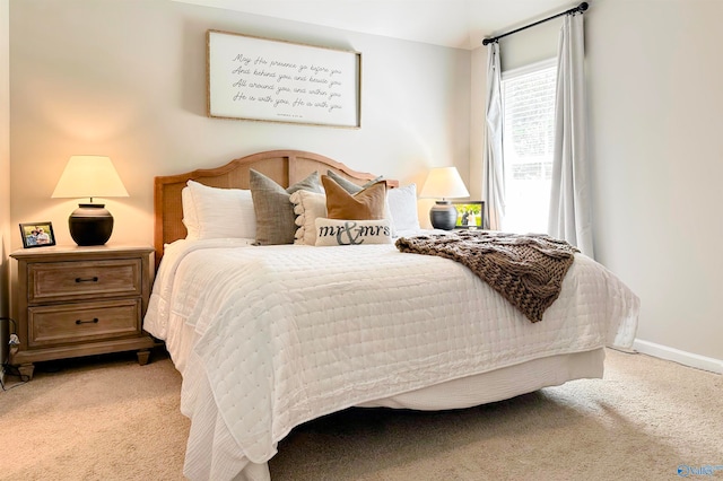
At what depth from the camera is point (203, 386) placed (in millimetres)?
1614

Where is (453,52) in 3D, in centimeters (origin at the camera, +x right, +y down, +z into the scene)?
(83, -170, 459)

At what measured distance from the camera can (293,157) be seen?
377 cm

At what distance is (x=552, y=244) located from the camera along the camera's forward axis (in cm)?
244

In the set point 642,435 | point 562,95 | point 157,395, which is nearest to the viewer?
point 642,435

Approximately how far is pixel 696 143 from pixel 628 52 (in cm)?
77

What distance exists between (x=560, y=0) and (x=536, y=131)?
3.11 feet

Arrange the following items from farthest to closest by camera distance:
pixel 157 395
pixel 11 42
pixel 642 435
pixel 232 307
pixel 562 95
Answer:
pixel 562 95 → pixel 11 42 → pixel 157 395 → pixel 642 435 → pixel 232 307

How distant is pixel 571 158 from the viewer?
3.55 m

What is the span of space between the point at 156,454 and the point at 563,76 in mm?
3426

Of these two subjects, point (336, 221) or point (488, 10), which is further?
point (488, 10)

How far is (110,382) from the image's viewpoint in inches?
105

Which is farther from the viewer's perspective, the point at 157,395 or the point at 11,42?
the point at 11,42

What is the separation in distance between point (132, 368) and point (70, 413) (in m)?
0.64

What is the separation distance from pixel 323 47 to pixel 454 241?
2207mm

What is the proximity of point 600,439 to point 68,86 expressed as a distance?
3.45 m

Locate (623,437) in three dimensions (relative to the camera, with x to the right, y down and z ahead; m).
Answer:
(1.04, 0.79, 2.03)

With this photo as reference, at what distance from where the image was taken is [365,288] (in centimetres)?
182

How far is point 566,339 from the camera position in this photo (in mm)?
2229

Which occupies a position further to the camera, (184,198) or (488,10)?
(488,10)

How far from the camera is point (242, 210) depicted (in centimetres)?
318

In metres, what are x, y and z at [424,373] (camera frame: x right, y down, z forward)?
(0.23, 0.49, 1.88)

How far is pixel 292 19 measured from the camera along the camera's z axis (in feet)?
12.5
